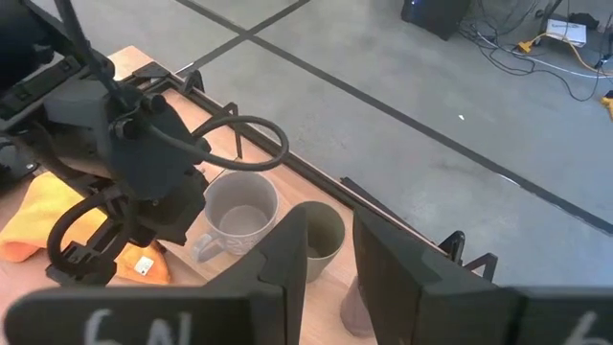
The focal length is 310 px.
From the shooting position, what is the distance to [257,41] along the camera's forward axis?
2.459 metres

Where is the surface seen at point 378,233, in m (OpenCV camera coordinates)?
(0.019, 0.016, 0.082)

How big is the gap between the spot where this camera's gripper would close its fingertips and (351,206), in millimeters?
483

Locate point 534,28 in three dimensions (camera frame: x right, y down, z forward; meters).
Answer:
(2.192, -1.391, 2.942)

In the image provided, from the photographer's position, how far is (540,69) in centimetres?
265.6

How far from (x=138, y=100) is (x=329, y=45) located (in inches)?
101.01

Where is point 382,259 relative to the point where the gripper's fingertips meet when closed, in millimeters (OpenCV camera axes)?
(9, 3, -31)

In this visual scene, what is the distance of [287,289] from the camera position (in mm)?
61

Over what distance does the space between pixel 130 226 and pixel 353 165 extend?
158.5cm

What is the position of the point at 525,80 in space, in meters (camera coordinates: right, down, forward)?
(1.803, -0.762, 2.527)

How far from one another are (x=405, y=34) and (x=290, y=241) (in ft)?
10.189

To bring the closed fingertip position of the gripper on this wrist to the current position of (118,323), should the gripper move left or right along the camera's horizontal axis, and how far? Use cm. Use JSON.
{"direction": "left", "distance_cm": 3.3}

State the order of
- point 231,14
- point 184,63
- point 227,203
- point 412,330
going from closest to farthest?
point 412,330 → point 227,203 → point 184,63 → point 231,14

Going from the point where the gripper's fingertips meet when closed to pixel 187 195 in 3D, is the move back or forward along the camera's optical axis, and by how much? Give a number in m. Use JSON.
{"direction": "forward", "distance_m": 0.160}

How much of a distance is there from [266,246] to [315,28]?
2.886 meters

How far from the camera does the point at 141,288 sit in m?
0.035

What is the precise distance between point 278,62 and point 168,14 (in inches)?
43.13

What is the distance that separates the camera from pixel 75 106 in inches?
7.35

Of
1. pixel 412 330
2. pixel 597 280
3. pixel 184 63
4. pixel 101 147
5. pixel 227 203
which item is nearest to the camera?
pixel 412 330

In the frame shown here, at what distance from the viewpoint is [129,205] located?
0.842 ft

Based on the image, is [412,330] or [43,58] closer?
[412,330]

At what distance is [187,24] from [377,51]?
62.08 inches

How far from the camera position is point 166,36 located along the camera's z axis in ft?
7.866

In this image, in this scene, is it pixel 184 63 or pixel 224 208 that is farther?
pixel 184 63

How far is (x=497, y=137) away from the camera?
6.817 feet

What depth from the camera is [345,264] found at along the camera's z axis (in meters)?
0.490

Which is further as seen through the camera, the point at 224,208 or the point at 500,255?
the point at 500,255
